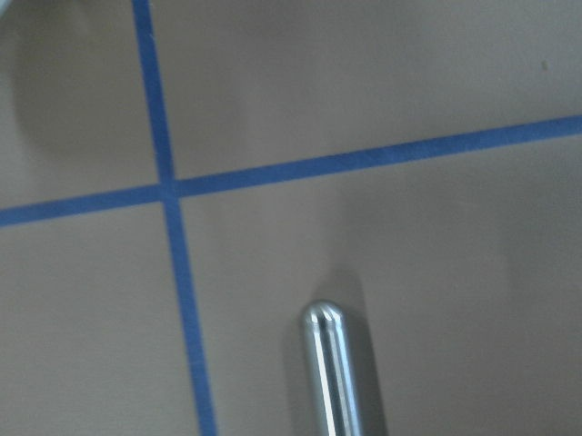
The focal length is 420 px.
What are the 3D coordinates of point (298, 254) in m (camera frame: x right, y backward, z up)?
(0.004, -0.222, -0.018)

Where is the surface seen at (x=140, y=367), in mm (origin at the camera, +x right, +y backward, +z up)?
(-81, -227, -79)

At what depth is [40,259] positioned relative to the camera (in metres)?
0.23

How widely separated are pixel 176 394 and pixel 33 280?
10.1 cm

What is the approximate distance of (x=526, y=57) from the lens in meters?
0.22

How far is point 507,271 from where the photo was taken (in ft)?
0.70

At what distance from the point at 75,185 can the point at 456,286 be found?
21.0 centimetres

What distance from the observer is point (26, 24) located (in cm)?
23.6

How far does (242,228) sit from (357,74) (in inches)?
3.99

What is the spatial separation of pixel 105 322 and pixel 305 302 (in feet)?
0.36

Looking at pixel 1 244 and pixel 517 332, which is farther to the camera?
pixel 1 244

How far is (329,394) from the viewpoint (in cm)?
21.0

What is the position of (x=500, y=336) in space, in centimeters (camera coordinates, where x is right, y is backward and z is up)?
(10.6, -21.4, -5.9)

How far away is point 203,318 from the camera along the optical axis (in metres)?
0.23

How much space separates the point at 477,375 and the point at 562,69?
16.2 centimetres

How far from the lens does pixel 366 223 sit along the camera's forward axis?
220 millimetres

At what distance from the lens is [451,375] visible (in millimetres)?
215

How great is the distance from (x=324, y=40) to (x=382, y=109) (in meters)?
0.05

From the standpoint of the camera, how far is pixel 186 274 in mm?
226
